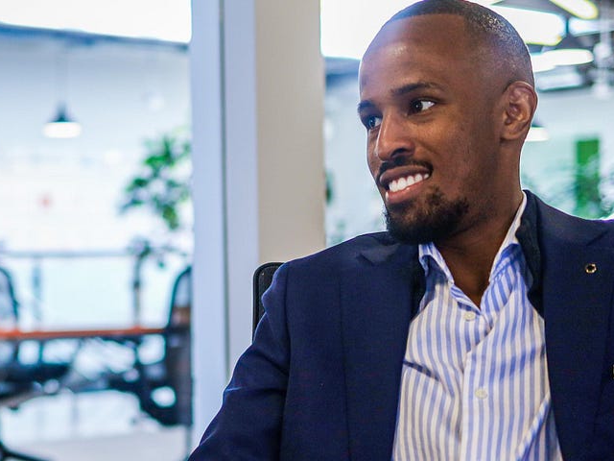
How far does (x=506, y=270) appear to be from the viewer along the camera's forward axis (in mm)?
1507

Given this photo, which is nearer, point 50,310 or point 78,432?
point 78,432

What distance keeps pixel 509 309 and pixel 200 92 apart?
118cm

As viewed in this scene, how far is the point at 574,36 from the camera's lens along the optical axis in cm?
495

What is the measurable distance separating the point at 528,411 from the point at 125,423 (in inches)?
236

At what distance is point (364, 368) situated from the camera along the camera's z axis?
4.77 feet

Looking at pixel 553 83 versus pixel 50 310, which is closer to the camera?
pixel 553 83

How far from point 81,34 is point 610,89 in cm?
615

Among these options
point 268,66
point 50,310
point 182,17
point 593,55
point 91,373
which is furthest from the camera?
point 50,310

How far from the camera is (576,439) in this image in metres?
1.38

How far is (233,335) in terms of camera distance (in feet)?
7.91

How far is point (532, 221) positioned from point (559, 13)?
3397mm

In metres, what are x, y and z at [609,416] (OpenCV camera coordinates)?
(0.35, 0.22, 1.39)

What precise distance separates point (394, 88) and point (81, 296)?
10.1 metres

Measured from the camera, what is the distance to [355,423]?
4.71 ft

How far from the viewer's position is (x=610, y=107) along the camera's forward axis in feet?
17.2

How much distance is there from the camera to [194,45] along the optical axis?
8.05 feet

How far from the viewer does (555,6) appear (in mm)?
4691

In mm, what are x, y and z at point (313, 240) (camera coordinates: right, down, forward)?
(11, 21, 2398)

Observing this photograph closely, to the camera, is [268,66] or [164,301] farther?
[164,301]

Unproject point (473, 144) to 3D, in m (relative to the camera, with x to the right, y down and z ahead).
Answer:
(0.21, -0.11, 1.49)

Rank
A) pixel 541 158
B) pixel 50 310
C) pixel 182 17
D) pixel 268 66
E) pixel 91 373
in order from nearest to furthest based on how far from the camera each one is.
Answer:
pixel 268 66, pixel 182 17, pixel 541 158, pixel 91 373, pixel 50 310

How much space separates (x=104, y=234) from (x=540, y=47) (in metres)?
7.63
